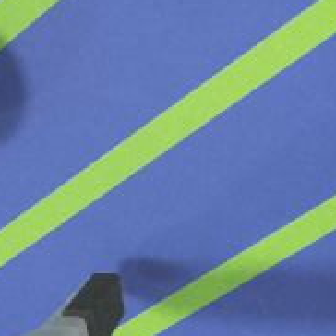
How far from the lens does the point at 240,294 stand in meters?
0.143

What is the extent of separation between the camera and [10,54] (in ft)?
0.450

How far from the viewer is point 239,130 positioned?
0.406 feet

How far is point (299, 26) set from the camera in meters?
0.109

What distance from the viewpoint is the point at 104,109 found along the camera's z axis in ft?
0.441
